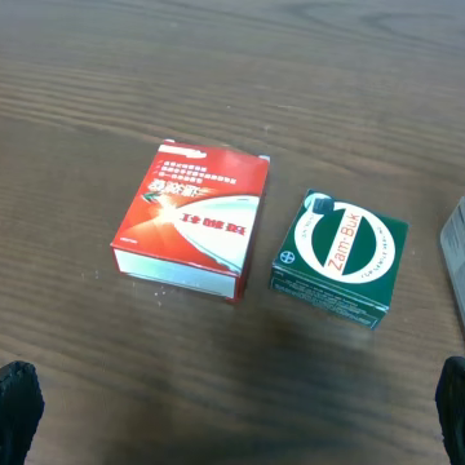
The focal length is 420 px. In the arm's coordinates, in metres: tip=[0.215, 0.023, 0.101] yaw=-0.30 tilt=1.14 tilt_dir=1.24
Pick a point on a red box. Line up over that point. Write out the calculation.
Red box: at (181, 243)
Going straight down, the gripper lands: below the image
Gap right in the image ≈ -0.020 m
Gap up in the image ≈ 0.102 m
Image right, in the arm's axes = (cos(yaw), sin(yaw)) = (cos(-0.30), sin(-0.30)) = (0.955, -0.296)
Image up, in the arm's axes = (-sin(yaw), cos(yaw)) = (0.296, 0.955)
Move = gap right × image right + gap up × image up = -0.020 × (0.955, -0.296) + 0.102 × (0.296, 0.955) = (0.011, 0.103) m
Goal = tip + move = (0.215, 0.023) + (0.011, 0.103) = (0.226, 0.126) m
Length of the move = √(0.011² + 0.103²) = 0.104 m
Lined up before the move (within 0.02 m)? 0.104 ≥ 0.02, so no
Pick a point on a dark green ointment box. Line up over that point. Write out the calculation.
Dark green ointment box: at (339, 253)
Going straight down, the gripper lands: below the image
Gap right in the image ≈ 0.065 m
Gap up in the image ≈ 0.101 m
Image right, in the arm's axes = (cos(yaw), sin(yaw)) = (cos(-0.30), sin(-0.30)) = (0.955, -0.296)
Image up, in the arm's axes = (-sin(yaw), cos(yaw)) = (0.296, 0.955)
Move = gap right × image right + gap up × image up = 0.065 × (0.955, -0.296) + 0.101 × (0.296, 0.955) = (0.092, 0.077) m
Goal = tip + move = (0.215, 0.023) + (0.092, 0.077) = (0.307, 0.100) m
Length of the move = √(0.092² + 0.077²) = 0.120 m
Lined up before the move (within 0.02 m)? 0.120 ≥ 0.02, so no
